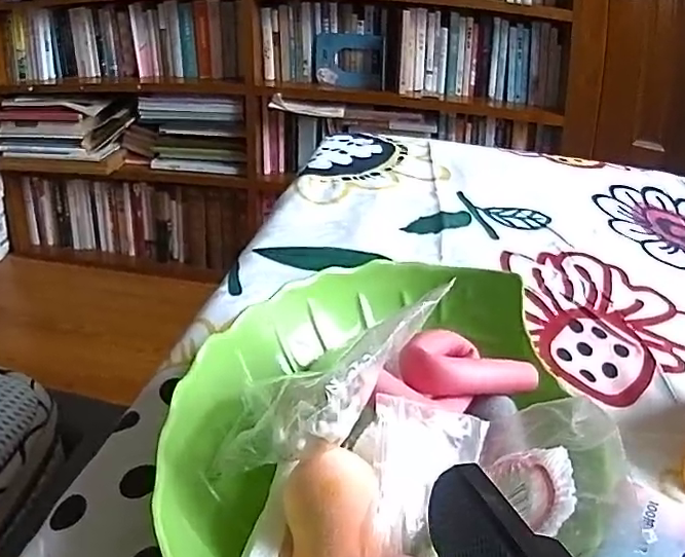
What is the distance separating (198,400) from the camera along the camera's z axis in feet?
0.79

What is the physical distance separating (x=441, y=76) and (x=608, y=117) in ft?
1.73

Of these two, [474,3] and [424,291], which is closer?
[424,291]

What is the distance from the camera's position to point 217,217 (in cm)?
174.2

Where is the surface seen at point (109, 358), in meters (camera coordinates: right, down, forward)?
(-0.563, 0.197, 1.457)

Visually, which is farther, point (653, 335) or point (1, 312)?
point (1, 312)

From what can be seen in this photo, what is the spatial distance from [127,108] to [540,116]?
1.11m

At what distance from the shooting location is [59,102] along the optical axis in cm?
160.9

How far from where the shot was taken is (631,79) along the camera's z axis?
1.58 metres

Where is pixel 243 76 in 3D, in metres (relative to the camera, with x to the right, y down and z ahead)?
(-0.237, -0.520, 1.561)

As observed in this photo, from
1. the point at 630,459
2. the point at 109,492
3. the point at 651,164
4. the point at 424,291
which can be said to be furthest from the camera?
the point at 651,164

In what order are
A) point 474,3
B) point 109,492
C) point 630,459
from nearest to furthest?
point 109,492 < point 630,459 < point 474,3

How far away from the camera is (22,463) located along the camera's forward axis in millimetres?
669

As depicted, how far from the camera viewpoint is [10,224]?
1821 mm

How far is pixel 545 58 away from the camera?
1.45 meters

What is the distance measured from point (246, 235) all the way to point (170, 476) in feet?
5.13

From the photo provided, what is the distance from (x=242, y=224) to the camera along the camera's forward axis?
1.74 metres

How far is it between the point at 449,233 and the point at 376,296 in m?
0.15

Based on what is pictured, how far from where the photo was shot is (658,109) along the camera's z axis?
1.61 metres

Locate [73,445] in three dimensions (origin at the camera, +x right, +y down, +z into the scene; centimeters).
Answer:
(-36.0, 23.4, 79.0)

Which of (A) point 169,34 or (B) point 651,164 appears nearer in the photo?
(A) point 169,34

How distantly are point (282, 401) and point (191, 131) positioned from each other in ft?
5.00

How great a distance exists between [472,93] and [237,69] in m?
0.60
